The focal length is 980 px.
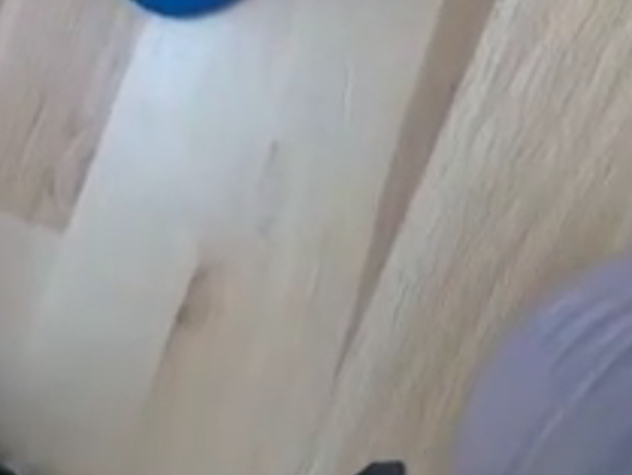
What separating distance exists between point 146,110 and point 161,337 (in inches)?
2.98

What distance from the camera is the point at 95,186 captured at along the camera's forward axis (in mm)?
345

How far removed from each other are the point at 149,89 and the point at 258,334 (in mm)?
89

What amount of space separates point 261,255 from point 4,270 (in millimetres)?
85

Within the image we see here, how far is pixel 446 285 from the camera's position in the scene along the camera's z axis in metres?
0.18

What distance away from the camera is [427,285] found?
186 millimetres

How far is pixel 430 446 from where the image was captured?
184 millimetres

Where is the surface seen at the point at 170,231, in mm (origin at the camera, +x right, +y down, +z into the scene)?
(-47, -1, 343)

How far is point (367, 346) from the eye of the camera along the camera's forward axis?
187 millimetres

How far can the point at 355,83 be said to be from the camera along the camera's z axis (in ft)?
1.10

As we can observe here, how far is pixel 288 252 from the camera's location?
0.34 m

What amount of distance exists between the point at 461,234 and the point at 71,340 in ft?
0.65

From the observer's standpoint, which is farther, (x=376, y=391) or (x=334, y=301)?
(x=334, y=301)

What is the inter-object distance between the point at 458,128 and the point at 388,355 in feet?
0.15

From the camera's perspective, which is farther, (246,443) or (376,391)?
(246,443)

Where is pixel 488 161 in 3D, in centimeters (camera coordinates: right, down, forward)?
(3.3, -1.4, 18.4)

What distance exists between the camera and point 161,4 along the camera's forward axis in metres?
0.34

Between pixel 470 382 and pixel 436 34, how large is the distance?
178 millimetres

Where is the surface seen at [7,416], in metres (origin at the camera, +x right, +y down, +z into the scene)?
(-0.102, 0.061, 0.348)

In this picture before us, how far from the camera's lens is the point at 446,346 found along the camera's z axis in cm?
18.5
